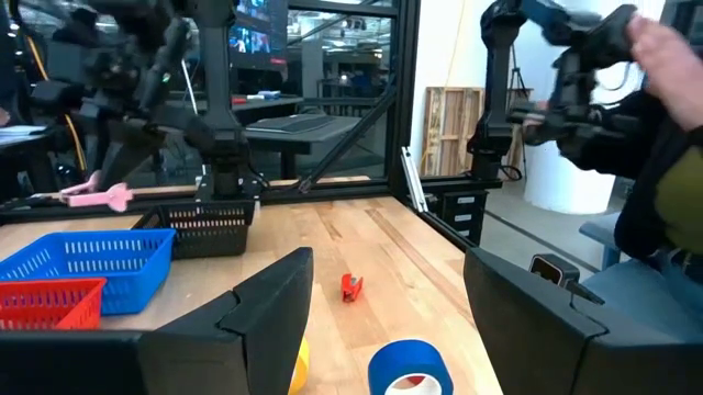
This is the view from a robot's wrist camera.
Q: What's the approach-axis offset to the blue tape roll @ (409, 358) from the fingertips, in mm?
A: 112 mm more.
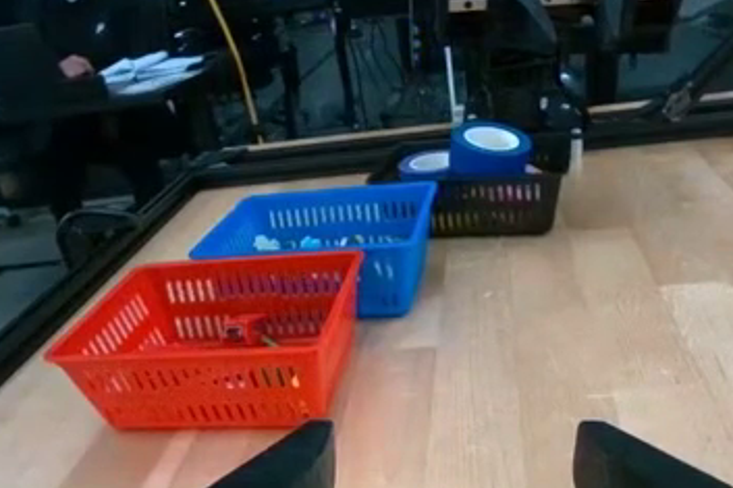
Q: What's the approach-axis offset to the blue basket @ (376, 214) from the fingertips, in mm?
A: 414 mm more.
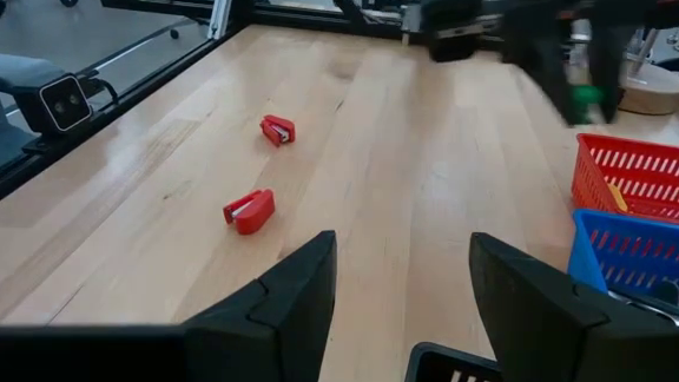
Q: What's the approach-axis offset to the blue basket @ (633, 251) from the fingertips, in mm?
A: 129 mm more.
